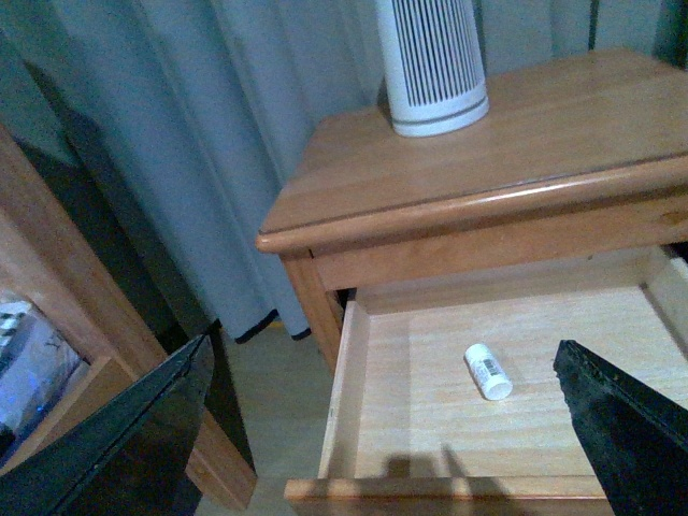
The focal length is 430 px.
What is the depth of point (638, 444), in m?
0.077
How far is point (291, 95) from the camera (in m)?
0.714
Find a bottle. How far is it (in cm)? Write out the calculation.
Position in the image: (487, 373)
Edge pixels: (471, 345), (503, 399)
Apparent size = √((503 − 471)² + (399 − 345)²) = 63 px
Physical size ≈ 6.7 cm
Distance from the camera = focal length × physical size ÷ apparent size = 430 × 6.7 ÷ 63 = 45.7 cm
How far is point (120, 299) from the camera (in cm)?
50.0
